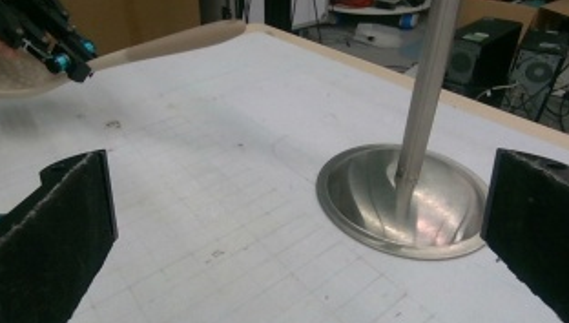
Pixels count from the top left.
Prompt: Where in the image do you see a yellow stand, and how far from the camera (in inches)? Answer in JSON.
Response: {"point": null, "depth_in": null}

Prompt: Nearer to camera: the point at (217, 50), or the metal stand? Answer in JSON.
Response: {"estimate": "metal stand"}

